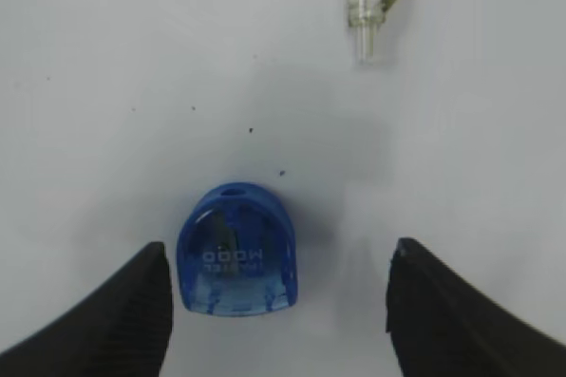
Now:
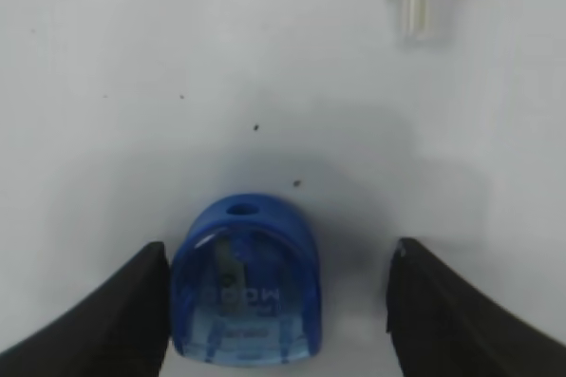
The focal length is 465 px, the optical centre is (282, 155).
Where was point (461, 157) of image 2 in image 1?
[403, 153]
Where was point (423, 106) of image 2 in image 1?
[374, 114]
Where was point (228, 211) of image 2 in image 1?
[223, 193]
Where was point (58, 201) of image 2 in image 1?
[87, 187]
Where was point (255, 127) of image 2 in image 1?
[250, 130]
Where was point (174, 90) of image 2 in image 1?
[183, 100]
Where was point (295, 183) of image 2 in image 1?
[281, 173]
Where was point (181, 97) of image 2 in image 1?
[189, 105]
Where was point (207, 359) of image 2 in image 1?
[209, 311]
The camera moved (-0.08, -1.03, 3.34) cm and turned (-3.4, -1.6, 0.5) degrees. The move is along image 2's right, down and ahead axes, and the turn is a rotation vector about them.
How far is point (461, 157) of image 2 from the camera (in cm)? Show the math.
Match in image 1: (403, 153)
Lens distortion: small
Without the rotation = (403, 153) rotated by (3.4, 1.6, -0.5) degrees = (417, 124)
Shift in x = 417 − 461 = -44 px
Pixels from centre = 417 − 282 = 135 px
Depth = (focal length × move right − pixels from centre × move ahead) ÷ shift = (465 × (-0.08) − 135 × 3.34) ÷ (-44) = (-37.2 − 450.9) ÷ (-44) = -488.1 ÷ (-44) = 11.1 cm
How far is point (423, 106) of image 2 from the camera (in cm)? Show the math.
Match in image 1: (374, 114)
Lens distortion: small
Without the rotation = (374, 114) rotated by (3.4, 1.6, -0.5) degrees = (388, 85)
Shift in x = 388 − 423 = -35 px
Pixels from centre = 388 − 282 = 106 px
Depth = (focal length × move right − pixels from centre × move ahead) ÷ shift = (465 × (-0.08) − 106 × 3.34) ÷ (-35) = (-37.2 − 354.04) ÷ (-35) = -391.24 ÷ (-35) = 11.2 cm
